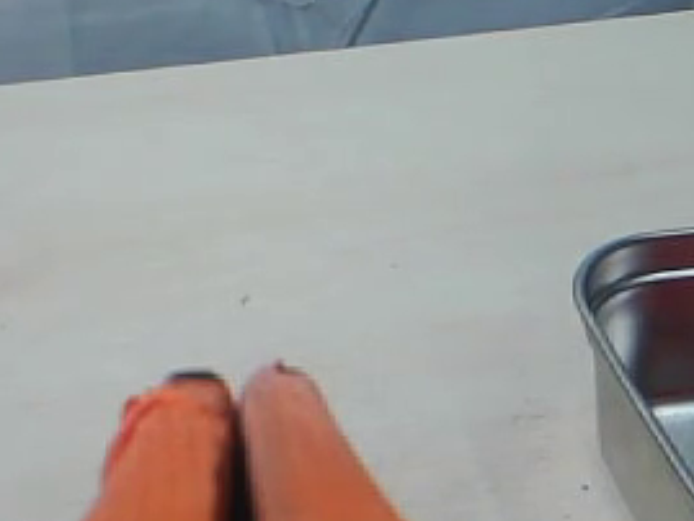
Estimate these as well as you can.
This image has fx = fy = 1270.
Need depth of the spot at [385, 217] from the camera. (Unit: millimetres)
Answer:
559 millimetres
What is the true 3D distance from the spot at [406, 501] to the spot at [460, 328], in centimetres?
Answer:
9.4 centimetres
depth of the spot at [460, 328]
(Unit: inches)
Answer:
19.3 inches
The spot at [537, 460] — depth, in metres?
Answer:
0.432 metres
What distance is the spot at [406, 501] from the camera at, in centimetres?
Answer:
41.6 centimetres
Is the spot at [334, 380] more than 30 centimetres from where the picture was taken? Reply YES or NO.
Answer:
YES
